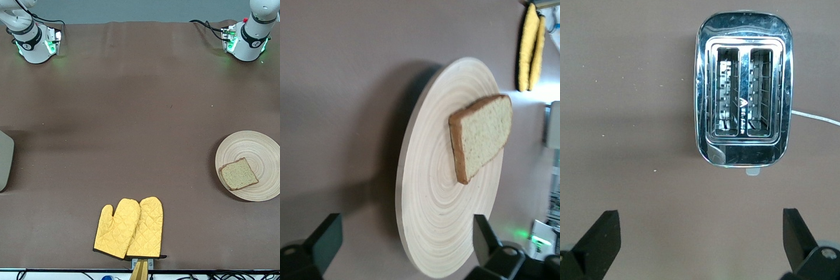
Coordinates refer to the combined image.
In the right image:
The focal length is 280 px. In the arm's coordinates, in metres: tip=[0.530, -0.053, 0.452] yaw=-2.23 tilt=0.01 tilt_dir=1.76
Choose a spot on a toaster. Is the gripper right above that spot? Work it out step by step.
Toaster: at (744, 107)
Going straight down, the gripper lands at: (712, 128)
Gap right in the image: about 0.051 m
Gap up in the image: about 0.033 m
Image right, in the arm's axes = (cos(yaw), sin(yaw)) = (cos(-2.23), sin(-2.23)) = (-0.612, -0.790)
Image up, in the arm's axes = (-sin(yaw), cos(yaw)) = (0.790, -0.612)
Move = gap right * image right + gap up * image up = 0.051 * (-0.612, -0.790) + 0.033 * (0.790, -0.612) = (-0.005, -0.060) m
Goal = tip + move = (0.530, -0.053) + (-0.005, -0.060) = (0.525, -0.113) m
Distance to move = sqrt((-0.005)^2 + (-0.060)^2) = 0.060 m
Lined up (within 0.02 m)? 0.060 >= 0.02, so no
